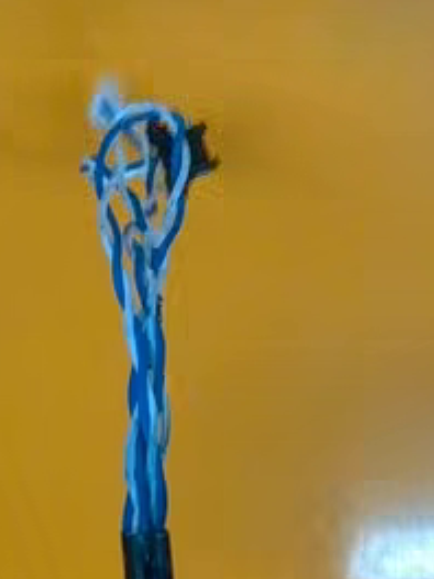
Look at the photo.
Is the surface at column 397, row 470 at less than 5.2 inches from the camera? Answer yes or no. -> No.
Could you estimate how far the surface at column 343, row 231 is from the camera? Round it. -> 7 inches.
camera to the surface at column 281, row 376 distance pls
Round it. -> 8 inches.
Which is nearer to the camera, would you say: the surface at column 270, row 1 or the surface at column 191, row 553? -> The surface at column 270, row 1.
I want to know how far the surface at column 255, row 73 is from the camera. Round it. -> 7 inches.
